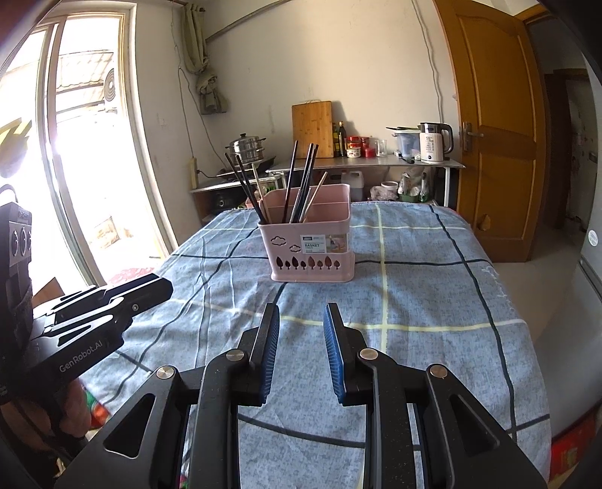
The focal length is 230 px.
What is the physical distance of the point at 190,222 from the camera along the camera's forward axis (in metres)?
1.629

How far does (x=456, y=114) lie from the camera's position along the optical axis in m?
1.184

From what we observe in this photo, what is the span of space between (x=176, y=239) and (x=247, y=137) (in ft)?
2.949

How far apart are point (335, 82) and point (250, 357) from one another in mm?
1832

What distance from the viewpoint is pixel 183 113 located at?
135.6 cm

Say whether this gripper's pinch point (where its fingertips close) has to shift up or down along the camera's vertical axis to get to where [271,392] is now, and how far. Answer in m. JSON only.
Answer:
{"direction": "down", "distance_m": 0.122}

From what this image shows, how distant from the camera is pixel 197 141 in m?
1.550

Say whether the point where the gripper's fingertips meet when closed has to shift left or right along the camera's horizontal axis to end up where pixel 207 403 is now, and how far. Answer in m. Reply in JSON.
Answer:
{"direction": "left", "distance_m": 0.028}

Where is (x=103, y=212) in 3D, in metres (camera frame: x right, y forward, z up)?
(-3.357, 2.860, 0.684)

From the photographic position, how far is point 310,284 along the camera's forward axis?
386 millimetres

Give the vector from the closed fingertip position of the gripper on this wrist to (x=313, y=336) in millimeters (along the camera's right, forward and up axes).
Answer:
(18, 162, -73)

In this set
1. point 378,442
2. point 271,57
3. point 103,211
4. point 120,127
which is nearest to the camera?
point 378,442

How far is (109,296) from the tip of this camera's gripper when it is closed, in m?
0.153

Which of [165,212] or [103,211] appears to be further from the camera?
[103,211]

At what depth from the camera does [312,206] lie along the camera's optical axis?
37.8cm

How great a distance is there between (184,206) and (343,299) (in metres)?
1.573

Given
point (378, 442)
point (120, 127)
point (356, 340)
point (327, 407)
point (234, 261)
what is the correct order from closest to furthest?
point (378, 442), point (356, 340), point (327, 407), point (234, 261), point (120, 127)

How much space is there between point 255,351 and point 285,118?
187.1 cm

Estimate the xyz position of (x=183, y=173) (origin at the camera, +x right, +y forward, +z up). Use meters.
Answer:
(-0.855, 1.481, 0.578)

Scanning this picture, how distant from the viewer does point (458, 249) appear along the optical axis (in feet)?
1.280

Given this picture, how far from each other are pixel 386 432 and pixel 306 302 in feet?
1.009

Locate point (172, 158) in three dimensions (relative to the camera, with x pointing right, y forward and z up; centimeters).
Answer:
(-89.8, 136.6, 66.3)

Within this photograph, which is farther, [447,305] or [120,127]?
[120,127]

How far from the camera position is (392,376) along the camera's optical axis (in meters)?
0.065

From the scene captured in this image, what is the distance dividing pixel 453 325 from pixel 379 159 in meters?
1.323

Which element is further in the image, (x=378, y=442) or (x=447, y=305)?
(x=447, y=305)

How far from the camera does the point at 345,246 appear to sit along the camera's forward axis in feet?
1.161
